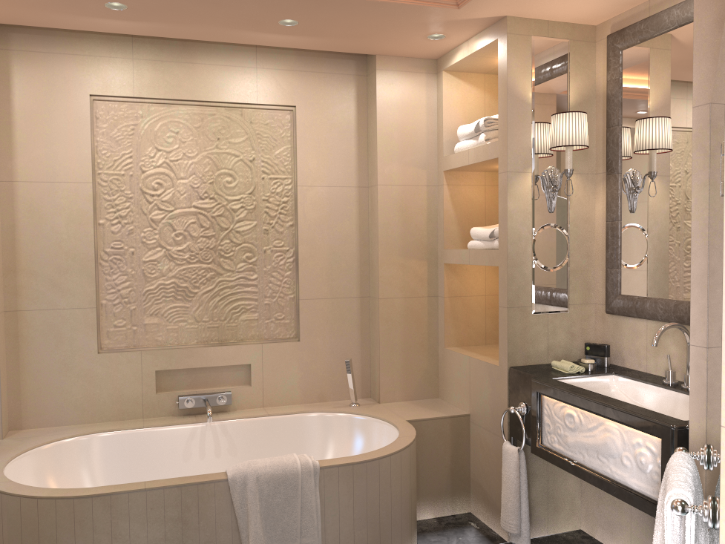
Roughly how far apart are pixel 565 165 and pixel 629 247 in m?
0.47

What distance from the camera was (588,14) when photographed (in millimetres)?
3061

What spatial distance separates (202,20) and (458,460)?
254 cm

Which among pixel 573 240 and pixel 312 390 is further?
pixel 312 390

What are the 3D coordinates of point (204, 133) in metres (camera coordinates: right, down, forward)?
(-0.85, -0.75, 3.55)

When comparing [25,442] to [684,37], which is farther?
[25,442]

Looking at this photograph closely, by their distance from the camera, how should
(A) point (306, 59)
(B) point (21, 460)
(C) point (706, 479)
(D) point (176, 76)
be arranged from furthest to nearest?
(A) point (306, 59) > (D) point (176, 76) > (B) point (21, 460) > (C) point (706, 479)

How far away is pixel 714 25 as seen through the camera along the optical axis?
66.1 inches

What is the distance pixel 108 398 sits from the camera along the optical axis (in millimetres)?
3419

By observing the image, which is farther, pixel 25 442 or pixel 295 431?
pixel 295 431

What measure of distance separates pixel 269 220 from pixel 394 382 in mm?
1164

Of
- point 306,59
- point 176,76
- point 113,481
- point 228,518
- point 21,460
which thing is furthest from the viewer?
point 306,59

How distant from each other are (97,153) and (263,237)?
956 millimetres

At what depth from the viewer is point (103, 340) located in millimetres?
3425

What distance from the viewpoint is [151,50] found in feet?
11.2

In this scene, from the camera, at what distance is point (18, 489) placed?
2.48m

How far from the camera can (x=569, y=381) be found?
9.50 ft

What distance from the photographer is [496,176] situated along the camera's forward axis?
151 inches

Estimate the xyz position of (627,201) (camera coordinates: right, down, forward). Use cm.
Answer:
(121, -32, 302)

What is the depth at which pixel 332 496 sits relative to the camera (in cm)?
272

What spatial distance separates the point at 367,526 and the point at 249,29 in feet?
7.77

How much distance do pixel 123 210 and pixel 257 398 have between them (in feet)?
4.08

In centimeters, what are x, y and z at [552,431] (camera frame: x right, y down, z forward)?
(80, 67, 277)
